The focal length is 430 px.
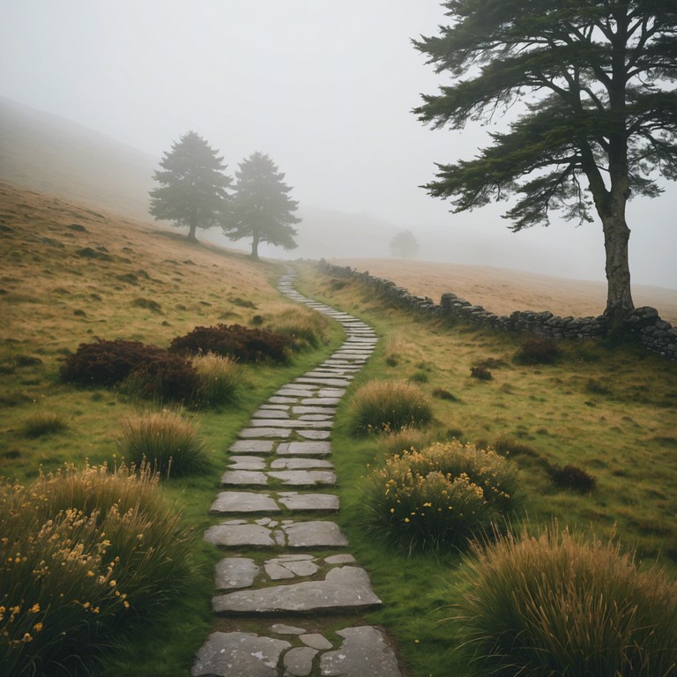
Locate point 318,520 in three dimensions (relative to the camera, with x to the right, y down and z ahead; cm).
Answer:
(-24, 216, 507)

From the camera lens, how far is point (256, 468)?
628 centimetres

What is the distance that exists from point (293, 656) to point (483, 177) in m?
13.1

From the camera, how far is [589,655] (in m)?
2.54

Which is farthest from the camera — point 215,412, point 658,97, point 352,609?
point 658,97

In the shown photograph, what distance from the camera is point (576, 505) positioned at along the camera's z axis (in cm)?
535

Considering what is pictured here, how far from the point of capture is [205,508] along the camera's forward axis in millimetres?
5152

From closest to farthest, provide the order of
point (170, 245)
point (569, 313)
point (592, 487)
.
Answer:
1. point (592, 487)
2. point (569, 313)
3. point (170, 245)

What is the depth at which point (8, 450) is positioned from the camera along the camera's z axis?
18.8ft

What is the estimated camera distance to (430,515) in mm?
4559

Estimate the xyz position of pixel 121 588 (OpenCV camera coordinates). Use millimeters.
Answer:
(-1608, 1850, 3156)

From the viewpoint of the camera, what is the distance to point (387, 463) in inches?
214

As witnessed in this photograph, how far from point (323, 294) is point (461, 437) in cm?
2271

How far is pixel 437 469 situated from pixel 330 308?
18.8m

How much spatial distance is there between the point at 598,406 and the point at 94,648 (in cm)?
1007

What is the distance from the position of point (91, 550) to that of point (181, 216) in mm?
43795

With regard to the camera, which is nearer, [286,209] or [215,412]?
[215,412]

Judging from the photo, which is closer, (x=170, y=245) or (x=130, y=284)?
(x=130, y=284)

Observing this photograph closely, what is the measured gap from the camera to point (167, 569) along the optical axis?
3.56 meters

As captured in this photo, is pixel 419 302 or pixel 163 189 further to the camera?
pixel 163 189

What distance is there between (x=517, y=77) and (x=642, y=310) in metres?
8.21

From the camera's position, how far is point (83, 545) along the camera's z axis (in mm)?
3092

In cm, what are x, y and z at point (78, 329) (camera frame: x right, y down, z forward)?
(-727, -26, 1195)
